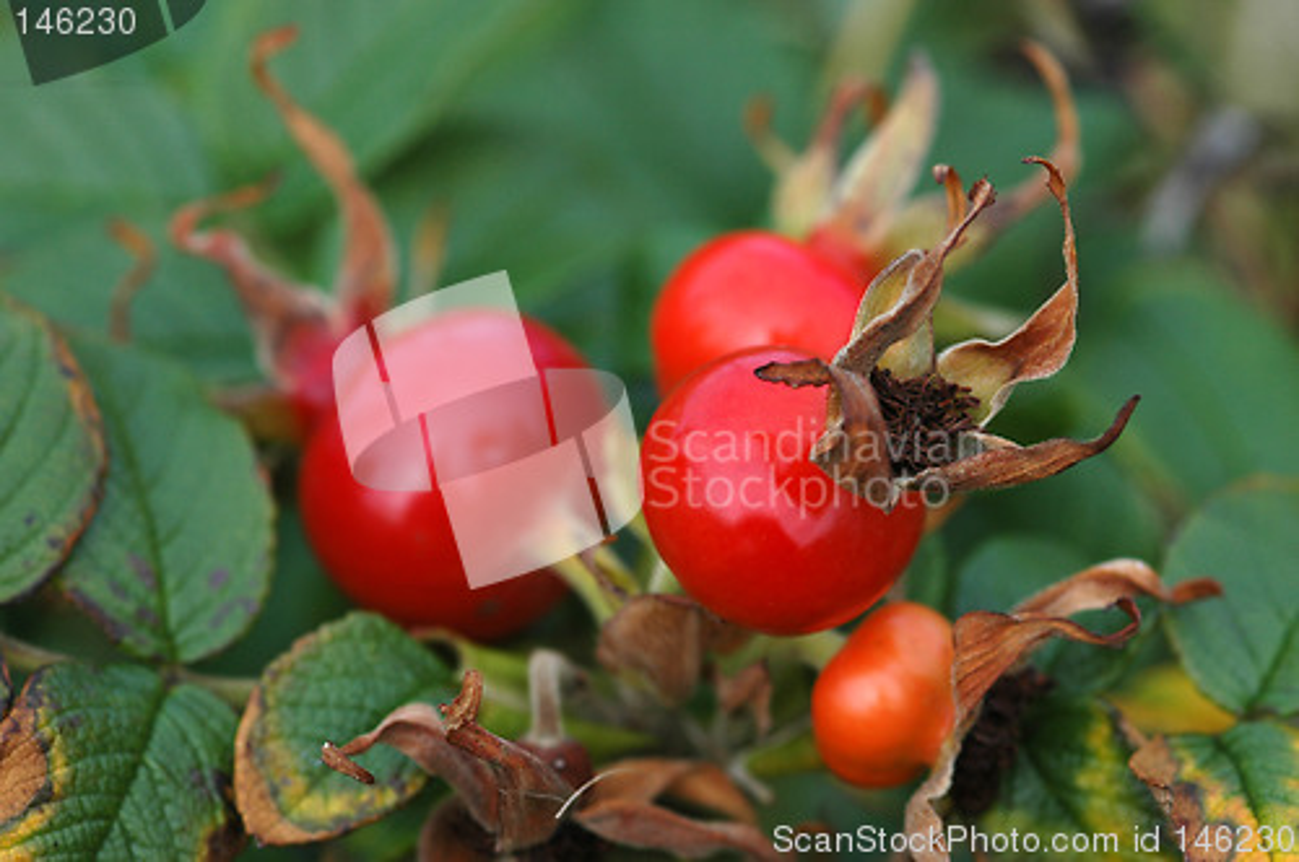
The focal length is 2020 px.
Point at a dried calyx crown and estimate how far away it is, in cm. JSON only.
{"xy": [946, 388], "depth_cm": 14.1}
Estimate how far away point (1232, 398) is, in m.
0.211
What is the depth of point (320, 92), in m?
0.223
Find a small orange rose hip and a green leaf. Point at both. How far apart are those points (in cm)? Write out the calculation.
Small orange rose hip: pixel (887, 697), depth ≈ 14.4 cm
Green leaf: pixel (170, 515), depth ≈ 16.3 cm
Offset across the image ≈ 5.7 cm
Depth offset = 16.3 - 14.4 = 1.9 cm
Total distance = √(offset across the image² + depth offset²) = √(5.7² + 1.9²) = 6.0 cm
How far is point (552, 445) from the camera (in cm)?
16.4
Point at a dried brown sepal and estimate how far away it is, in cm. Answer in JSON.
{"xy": [346, 188], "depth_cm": 18.1}
